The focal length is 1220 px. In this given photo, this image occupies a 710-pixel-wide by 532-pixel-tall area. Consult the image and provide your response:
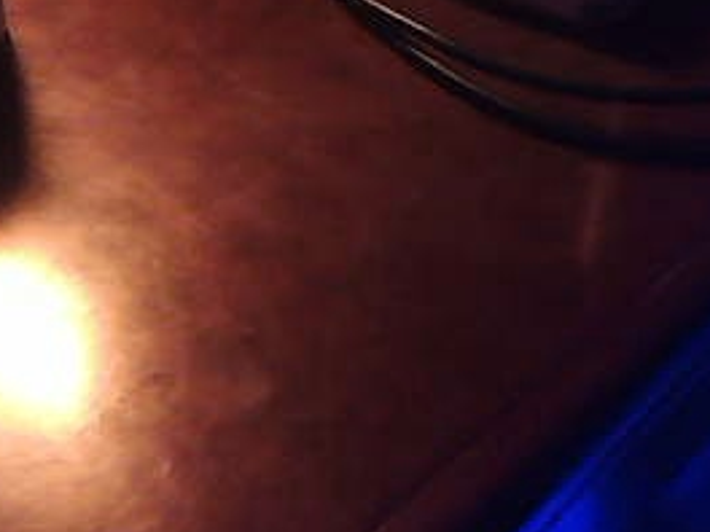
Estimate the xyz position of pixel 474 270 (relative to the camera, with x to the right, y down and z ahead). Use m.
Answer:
(0.030, 0.001, 0.315)

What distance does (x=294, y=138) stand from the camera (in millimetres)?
359

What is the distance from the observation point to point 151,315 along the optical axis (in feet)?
0.95

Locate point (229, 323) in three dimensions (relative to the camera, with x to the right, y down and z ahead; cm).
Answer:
(-3.0, 1.4, 29.1)

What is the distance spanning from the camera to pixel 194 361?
0.917ft

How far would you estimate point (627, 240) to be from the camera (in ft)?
1.08

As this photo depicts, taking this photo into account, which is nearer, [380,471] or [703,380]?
[380,471]

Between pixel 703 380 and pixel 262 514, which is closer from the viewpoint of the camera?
pixel 262 514

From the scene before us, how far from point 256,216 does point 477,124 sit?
3.25 inches

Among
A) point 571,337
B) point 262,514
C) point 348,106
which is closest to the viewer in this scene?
point 262,514

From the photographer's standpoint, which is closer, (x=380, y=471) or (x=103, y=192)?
(x=380, y=471)

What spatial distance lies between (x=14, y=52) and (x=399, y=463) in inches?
8.15

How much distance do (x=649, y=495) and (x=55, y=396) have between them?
14.8cm

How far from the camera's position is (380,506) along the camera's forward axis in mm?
251

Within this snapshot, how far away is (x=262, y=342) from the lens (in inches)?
11.28

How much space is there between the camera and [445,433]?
0.879 feet

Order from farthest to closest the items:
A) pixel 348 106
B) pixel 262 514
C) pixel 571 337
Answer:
pixel 348 106, pixel 571 337, pixel 262 514

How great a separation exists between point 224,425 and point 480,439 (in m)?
0.06

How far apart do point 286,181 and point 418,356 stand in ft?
0.25

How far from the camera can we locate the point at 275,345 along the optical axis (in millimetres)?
286

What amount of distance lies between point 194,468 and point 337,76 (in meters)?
0.17

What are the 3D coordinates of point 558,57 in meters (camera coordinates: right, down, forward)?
(0.064, -0.067, 0.398)

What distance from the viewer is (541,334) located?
0.30 metres
